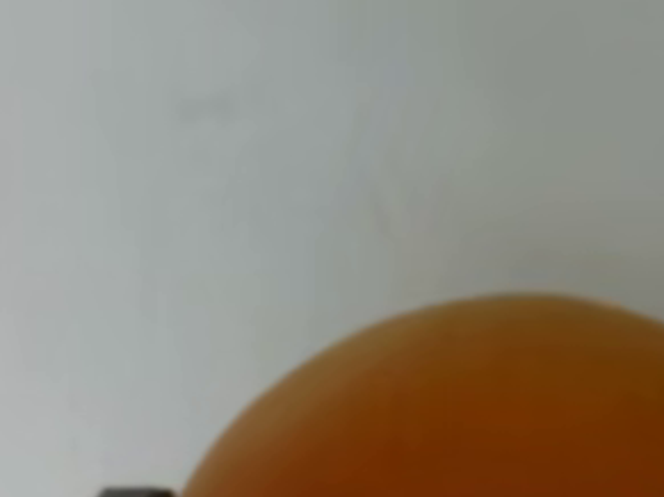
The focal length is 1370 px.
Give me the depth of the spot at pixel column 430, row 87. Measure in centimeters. approx. 18.8 centimeters
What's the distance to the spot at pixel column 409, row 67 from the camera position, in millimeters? approx. 188 millimeters
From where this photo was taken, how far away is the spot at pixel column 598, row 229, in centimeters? approx. 18.6 centimeters
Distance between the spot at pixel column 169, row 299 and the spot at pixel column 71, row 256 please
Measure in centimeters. approx. 1.4 centimeters
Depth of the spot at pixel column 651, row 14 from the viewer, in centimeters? approx. 18.6 centimeters
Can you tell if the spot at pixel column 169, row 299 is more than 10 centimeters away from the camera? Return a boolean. true
